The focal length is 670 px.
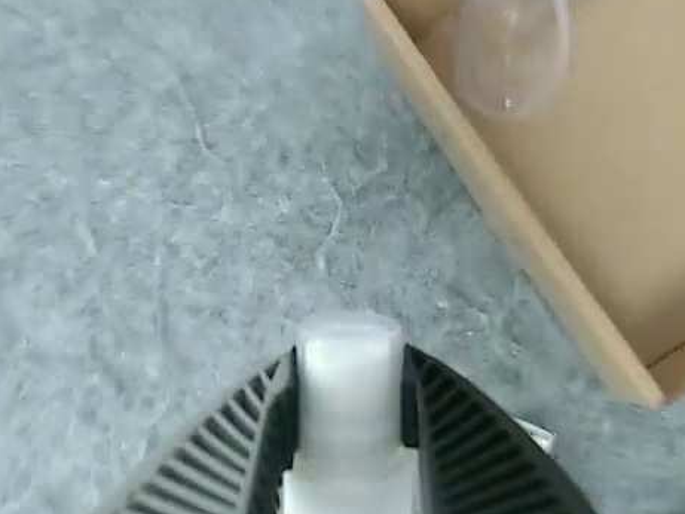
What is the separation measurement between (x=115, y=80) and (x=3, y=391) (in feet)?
0.48

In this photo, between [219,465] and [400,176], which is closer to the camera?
[219,465]

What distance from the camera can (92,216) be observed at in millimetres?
305

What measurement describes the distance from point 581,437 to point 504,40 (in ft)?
0.54

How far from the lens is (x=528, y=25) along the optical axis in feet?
0.92

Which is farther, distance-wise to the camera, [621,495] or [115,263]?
[115,263]

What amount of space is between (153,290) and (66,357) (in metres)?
0.05

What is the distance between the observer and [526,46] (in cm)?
27.8

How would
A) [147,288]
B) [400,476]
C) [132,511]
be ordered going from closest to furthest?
1. [132,511]
2. [400,476]
3. [147,288]

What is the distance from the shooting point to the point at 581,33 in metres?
0.28

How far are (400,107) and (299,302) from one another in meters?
0.09

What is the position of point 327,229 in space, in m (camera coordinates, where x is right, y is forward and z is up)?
(-0.006, 0.284, 0.011)

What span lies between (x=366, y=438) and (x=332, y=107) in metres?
0.19

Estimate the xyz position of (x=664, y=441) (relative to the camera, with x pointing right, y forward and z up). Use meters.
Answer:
(0.122, 0.244, -0.070)

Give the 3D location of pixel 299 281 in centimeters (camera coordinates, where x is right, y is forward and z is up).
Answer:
(-1.8, 28.4, -1.0)

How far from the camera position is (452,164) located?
27.3 centimetres

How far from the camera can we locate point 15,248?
30.9cm

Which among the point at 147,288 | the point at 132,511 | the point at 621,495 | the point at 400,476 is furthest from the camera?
the point at 147,288

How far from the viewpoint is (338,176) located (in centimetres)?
28.6

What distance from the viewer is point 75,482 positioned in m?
0.29

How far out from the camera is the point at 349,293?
278mm

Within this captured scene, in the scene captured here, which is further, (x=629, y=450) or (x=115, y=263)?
(x=115, y=263)

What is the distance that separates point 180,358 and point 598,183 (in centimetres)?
18.8
